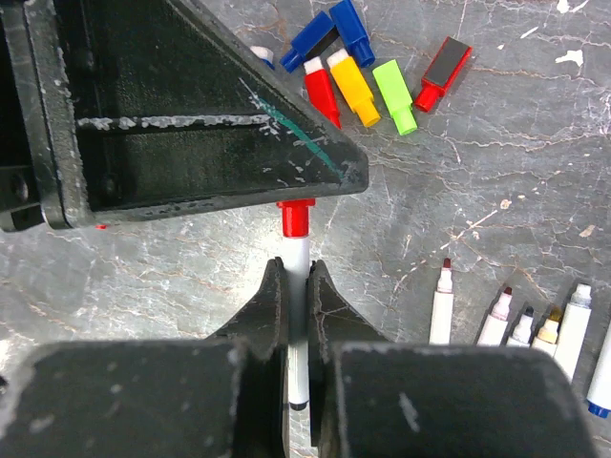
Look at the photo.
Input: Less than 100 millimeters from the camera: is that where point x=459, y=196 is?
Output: No.
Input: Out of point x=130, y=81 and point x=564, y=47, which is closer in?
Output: Point x=130, y=81.
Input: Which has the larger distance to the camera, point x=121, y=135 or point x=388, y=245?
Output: Point x=388, y=245.
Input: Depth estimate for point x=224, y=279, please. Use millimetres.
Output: 222 millimeters.
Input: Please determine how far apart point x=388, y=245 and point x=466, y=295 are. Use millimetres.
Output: 45 millimeters.
